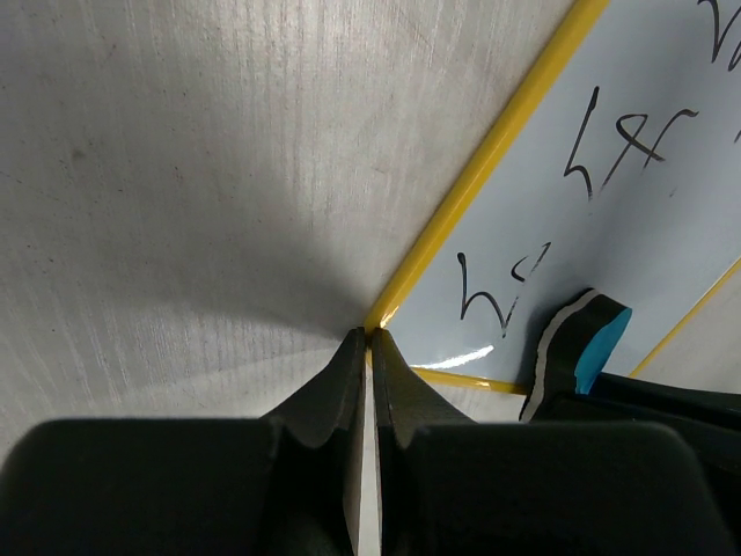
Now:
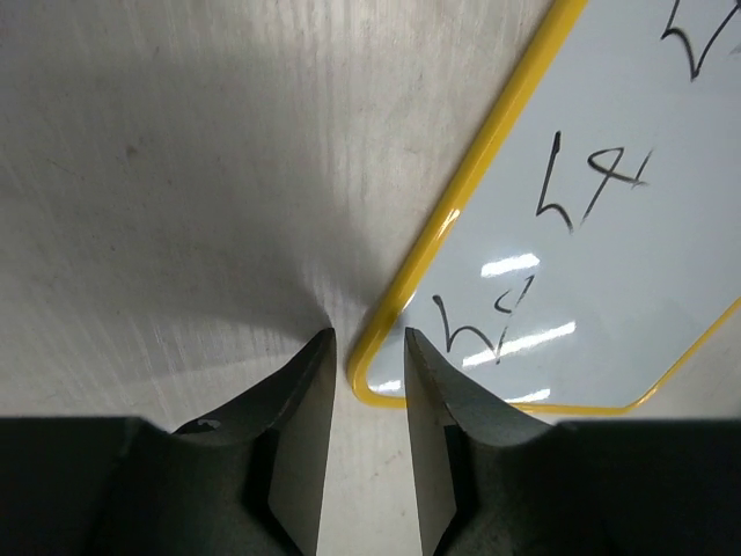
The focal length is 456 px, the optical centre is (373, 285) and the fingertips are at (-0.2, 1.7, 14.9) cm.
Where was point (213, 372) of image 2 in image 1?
[159, 394]
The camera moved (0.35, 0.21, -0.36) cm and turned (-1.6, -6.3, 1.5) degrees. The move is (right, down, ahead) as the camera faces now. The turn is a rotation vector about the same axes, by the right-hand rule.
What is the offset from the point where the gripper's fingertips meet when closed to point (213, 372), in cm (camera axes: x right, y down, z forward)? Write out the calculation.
In image 1: (159, 394)
Lens distortion: small
Corrected for the turn = (159, 394) rotated by (1.6, 6.3, -1.5) degrees = (221, 381)
Parallax in y = 381 - 372 = 9 px, too small to triangulate
Depth ≈ 13.9 cm
Right of the camera = (x - centre x) * depth / focal length = (213 - 373) * 13.9 / 456 = -4.9 cm
Down from the camera = (y - centre y) * depth / focal length = (372 - 285) * 13.9 / 456 = 2.7 cm
Offset = (right, down, depth) - fingertips = (-4.9, 2.7, 13.9) - (-0.2, 1.7, 14.9) = (-4.7, 1.0, -1.0) cm
Would closing now pinch that exact spot? maybe
